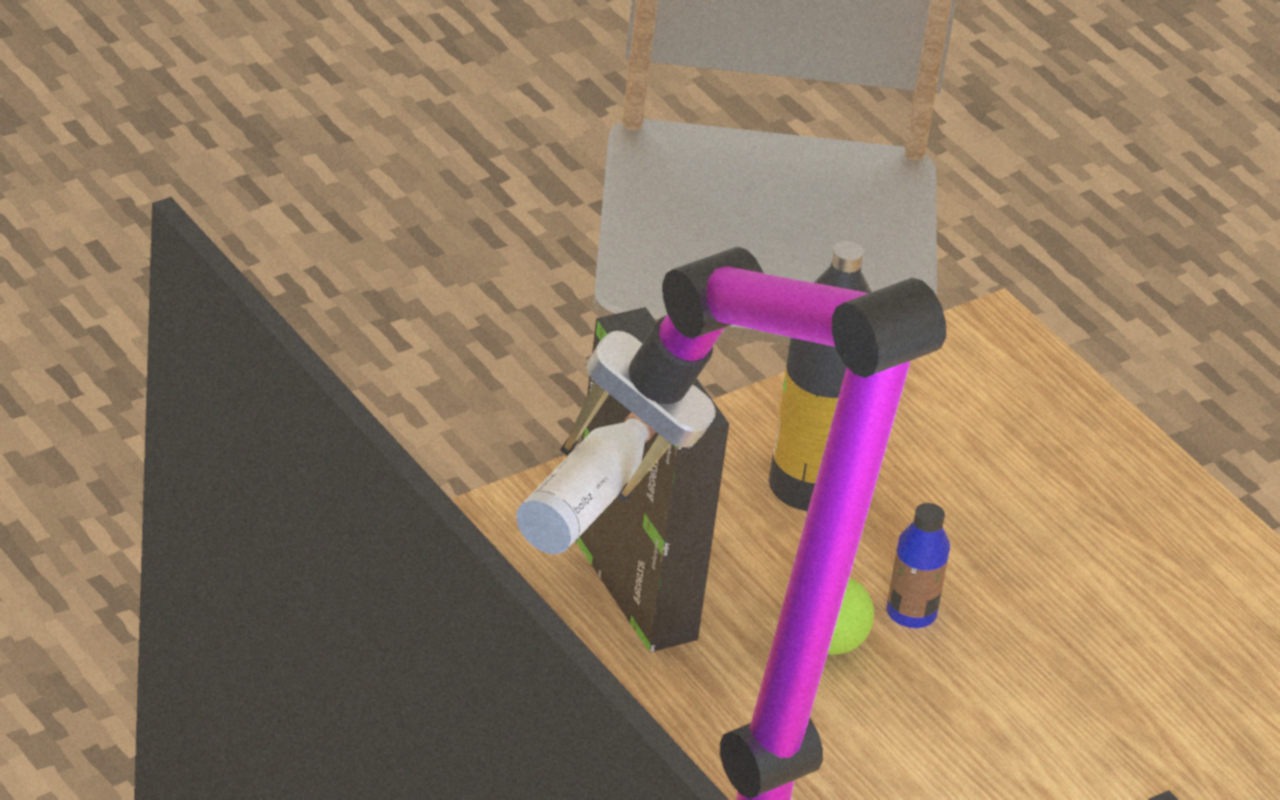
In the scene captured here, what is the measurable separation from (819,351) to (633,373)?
1.435 feet

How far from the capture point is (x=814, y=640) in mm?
3806

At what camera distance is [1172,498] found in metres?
4.537

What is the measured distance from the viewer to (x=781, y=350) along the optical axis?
20.231 feet

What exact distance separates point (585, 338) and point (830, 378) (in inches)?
71.53

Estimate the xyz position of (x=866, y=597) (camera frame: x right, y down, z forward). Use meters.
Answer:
(0.224, 0.196, 4.277)

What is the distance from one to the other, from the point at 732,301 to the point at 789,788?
484 millimetres

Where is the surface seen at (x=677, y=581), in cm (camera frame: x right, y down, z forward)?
(3.7, 17.8, 422.9)

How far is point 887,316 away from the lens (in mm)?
3531

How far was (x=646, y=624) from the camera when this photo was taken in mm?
4270

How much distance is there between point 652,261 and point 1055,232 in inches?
42.51

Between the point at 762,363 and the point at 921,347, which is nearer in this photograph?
the point at 921,347

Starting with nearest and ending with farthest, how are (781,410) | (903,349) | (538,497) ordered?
(903,349), (538,497), (781,410)

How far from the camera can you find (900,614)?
4.338 metres

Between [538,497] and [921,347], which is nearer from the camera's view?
[921,347]

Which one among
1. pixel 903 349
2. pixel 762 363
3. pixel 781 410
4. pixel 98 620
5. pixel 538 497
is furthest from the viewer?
pixel 762 363

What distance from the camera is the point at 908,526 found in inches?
169.31

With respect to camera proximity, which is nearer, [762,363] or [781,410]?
[781,410]

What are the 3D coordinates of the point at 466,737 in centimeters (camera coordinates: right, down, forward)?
(-15.0, 29.2, 373.8)

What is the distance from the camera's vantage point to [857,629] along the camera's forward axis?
4263mm

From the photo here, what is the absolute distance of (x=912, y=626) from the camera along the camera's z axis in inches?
170.99

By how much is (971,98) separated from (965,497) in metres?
2.256

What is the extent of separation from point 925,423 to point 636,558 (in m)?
0.473
